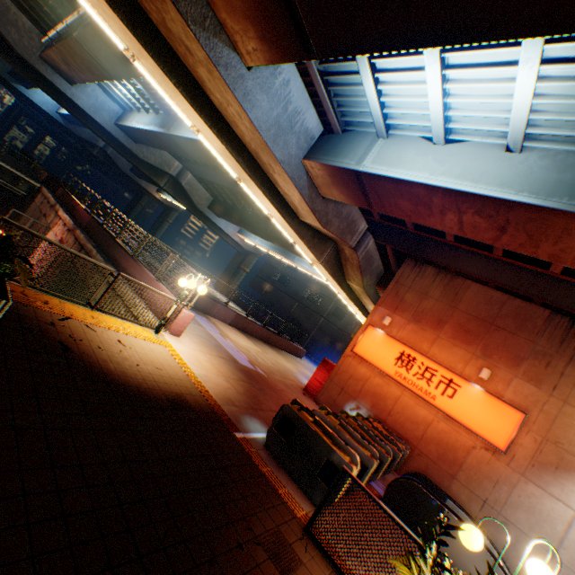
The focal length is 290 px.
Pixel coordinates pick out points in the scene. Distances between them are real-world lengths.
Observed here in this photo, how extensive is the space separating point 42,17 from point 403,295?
27366 millimetres

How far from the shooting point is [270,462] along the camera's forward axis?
20.0 feet

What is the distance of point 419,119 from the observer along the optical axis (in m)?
7.96

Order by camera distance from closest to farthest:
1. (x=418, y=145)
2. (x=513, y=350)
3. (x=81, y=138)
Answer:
(x=418, y=145), (x=513, y=350), (x=81, y=138)

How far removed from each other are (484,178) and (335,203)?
6.49m

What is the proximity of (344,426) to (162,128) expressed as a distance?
19884mm

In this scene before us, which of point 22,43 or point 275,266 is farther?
point 275,266

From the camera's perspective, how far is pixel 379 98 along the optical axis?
7980 millimetres

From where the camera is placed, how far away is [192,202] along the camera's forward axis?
104 feet

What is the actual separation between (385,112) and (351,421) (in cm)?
938

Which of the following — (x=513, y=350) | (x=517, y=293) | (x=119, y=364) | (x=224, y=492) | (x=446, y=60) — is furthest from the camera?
(x=517, y=293)

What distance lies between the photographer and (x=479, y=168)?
7027 mm

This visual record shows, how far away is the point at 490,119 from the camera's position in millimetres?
6797

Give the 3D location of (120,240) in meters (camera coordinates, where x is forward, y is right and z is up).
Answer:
(14.52, -8.42, 2.38)

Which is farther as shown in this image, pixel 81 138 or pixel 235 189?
pixel 81 138

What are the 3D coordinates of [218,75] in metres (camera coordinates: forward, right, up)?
(7.40, -1.77, 5.47)

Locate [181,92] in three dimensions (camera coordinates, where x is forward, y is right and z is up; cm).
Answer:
(820, -301, 554)

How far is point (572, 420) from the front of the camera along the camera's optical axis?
32.5ft

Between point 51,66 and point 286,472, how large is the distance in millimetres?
28984

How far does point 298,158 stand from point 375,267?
10.0m

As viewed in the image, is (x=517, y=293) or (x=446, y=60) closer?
(x=446, y=60)

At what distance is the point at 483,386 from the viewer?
11.4 m

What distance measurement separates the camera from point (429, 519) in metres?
7.32
